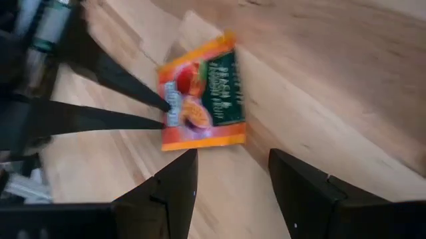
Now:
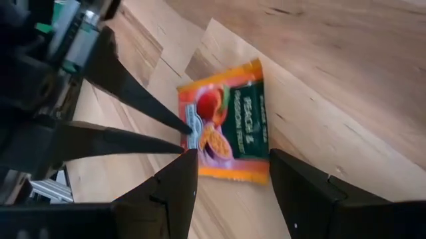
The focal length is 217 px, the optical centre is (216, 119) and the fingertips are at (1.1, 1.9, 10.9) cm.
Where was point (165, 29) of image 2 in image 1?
[143, 21]
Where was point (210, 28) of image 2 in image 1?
[186, 18]
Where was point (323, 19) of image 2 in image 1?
[291, 11]
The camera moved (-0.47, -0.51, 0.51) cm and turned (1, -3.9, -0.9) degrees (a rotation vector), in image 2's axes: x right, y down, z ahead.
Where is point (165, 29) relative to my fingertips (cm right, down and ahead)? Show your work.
Same point in image 1: (143, 21)
Lens distortion: small
With the camera's turn undone = (143, 21) rotated by (-1, 3.9, 0.9) degrees = (161, 26)
Parallax in x = 161 - 165 = -4 px, too small to triangulate
Depth by eye ≈ 18.1 cm
Right of the camera = (x - centre x) × depth / focal length = (165 - 216) × 18.1 / 217 = -4.3 cm
Down from the camera = (y - centre y) × depth / focal length = (29 - 119) × 18.1 / 217 = -7.5 cm
Offset = (right, down, depth) - fingertips = (-4.3, -7.5, 18.1) - (1.1, 1.9, 10.9) = (-5.4, -9.4, 7.2) cm
Is that point where the fingertips would close? no
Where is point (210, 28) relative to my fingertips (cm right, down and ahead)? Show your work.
Same point in image 1: (186, 18)
Lens distortion: small
With the camera's turn undone = (186, 18) rotated by (-1, 3.9, 0.9) degrees = (203, 23)
Parallax in x = 203 - 210 = -7 px, too small to triangulate
Depth by eye ≈ 14.4 cm
Right of the camera = (x - centre x) × depth / focal length = (210 - 216) × 14.4 / 217 = -0.4 cm
Down from the camera = (y - centre y) × depth / focal length = (28 - 119) × 14.4 / 217 = -6.0 cm
Offset = (right, down, depth) - fingertips = (-0.4, -6.0, 14.4) - (1.1, 1.9, 10.9) = (-1.5, -7.9, 3.5) cm
Is that point where the fingertips would close? no
